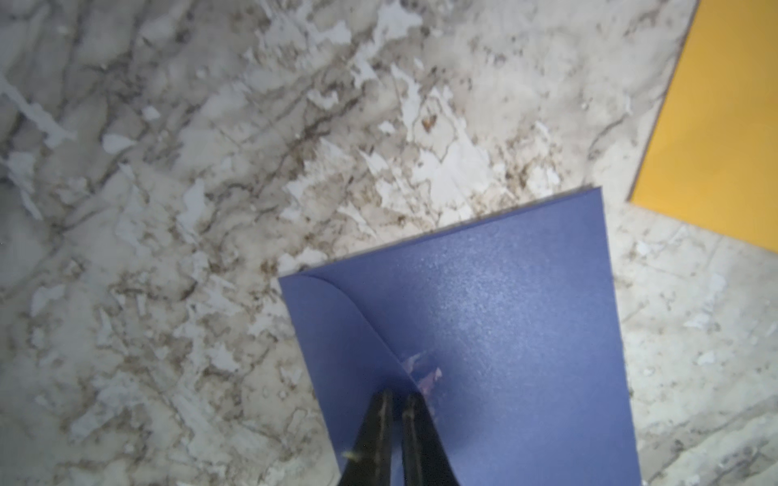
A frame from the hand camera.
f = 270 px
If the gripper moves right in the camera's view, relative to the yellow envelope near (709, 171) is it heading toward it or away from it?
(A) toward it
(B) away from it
(A) toward it

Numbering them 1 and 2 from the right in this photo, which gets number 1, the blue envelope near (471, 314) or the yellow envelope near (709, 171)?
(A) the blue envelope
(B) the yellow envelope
(B) the yellow envelope

